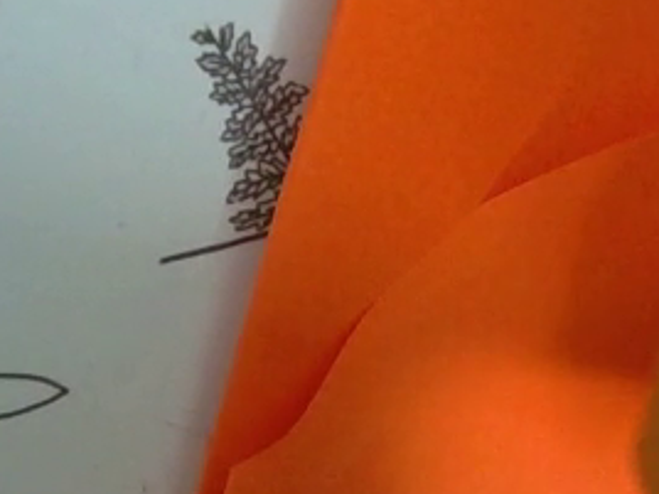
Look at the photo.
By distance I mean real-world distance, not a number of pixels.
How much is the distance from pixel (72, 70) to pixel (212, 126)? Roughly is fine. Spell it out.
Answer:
eleven millimetres
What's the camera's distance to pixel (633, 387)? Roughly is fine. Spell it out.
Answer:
ninety-five millimetres
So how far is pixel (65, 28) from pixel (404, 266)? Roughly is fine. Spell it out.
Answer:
thirty-two millimetres
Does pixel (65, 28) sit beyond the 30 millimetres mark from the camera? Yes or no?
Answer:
yes
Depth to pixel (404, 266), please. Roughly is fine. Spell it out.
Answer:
eighty millimetres
